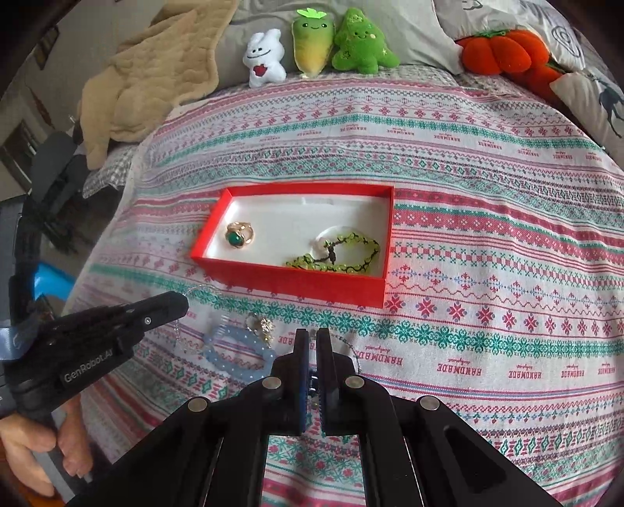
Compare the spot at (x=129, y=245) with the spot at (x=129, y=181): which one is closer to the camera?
spot at (x=129, y=245)
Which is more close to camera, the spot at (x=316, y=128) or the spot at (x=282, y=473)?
spot at (x=282, y=473)
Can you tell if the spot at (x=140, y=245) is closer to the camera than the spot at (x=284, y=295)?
No.
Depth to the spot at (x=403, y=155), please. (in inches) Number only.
11.1
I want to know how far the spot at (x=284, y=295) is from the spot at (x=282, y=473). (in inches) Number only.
6.6
